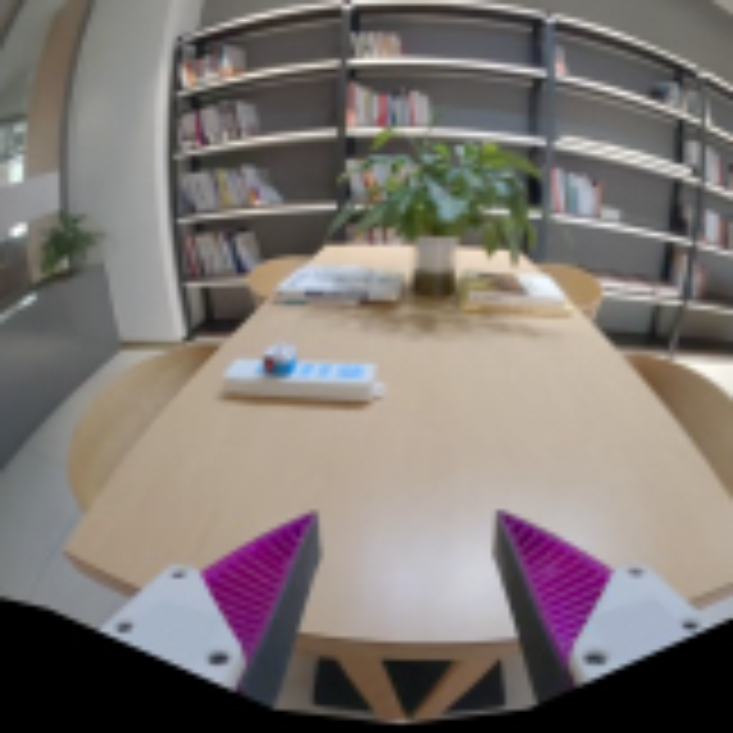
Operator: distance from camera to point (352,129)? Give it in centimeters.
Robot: about 182.2 centimeters
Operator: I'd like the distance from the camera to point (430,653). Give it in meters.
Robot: about 0.230 meters
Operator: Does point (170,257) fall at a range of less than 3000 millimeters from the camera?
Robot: yes
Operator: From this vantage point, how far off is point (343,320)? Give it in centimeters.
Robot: about 73.2 centimeters
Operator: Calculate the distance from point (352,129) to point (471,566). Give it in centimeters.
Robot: about 208.6 centimeters
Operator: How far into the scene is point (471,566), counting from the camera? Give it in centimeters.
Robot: about 28.0 centimeters
